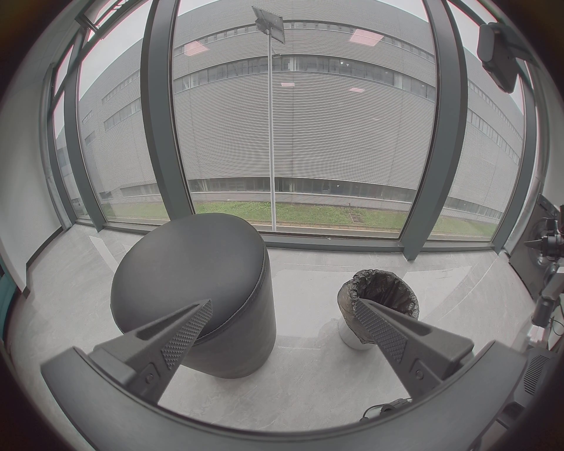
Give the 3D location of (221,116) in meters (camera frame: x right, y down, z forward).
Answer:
(-0.303, -0.550, 0.625)

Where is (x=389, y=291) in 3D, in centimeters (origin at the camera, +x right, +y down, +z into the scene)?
(37.6, 22.8, 43.9)

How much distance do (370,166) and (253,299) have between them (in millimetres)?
810

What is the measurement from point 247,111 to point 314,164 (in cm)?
41.9

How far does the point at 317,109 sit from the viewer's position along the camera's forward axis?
0.577 m

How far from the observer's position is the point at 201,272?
21.0 centimetres

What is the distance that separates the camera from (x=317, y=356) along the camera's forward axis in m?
0.430

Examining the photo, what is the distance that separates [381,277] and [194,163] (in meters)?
1.057

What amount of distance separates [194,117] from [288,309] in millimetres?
1052

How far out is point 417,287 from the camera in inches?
24.53

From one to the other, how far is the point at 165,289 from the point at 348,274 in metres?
0.788

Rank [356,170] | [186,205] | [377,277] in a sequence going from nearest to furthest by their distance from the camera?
[377,277] → [356,170] → [186,205]

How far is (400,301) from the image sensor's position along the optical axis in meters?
0.401

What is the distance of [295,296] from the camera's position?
651mm

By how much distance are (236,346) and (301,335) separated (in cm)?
40.6

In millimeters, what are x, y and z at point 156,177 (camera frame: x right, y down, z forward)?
(-676, -263, 654)

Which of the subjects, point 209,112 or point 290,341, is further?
point 209,112

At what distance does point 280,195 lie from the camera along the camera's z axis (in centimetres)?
83.4

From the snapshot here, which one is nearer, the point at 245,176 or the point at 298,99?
the point at 298,99

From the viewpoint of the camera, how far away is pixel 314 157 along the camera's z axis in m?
0.705

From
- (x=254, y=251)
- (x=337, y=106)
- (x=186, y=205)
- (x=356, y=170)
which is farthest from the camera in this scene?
(x=186, y=205)

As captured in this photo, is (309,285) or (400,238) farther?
(400,238)

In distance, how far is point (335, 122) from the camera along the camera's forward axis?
60.1 cm
